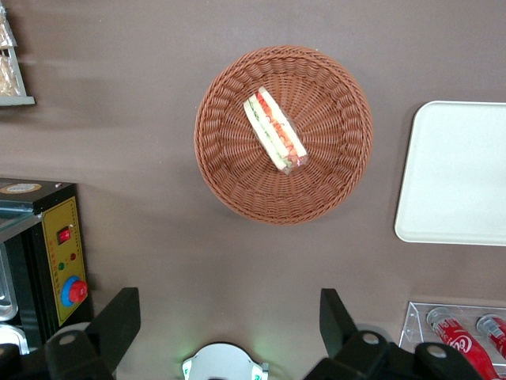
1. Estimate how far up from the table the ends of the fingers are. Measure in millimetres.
The drop is 424 millimetres.
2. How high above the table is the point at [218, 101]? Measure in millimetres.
Its height is 38 millimetres.
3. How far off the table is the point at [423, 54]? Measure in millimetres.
Its height is 0 millimetres.
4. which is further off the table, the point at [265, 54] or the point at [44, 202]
The point at [44, 202] is higher.
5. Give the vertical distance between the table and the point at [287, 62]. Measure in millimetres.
It's 43 millimetres up.
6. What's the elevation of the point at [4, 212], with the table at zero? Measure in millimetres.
It's 128 millimetres up.
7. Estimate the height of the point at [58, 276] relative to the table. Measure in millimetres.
Its height is 96 millimetres.
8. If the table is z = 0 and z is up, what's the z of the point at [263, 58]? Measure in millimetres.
It's 58 millimetres up.
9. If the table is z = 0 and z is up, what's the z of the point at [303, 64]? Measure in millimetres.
It's 44 millimetres up.
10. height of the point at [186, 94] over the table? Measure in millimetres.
Its height is 0 millimetres.
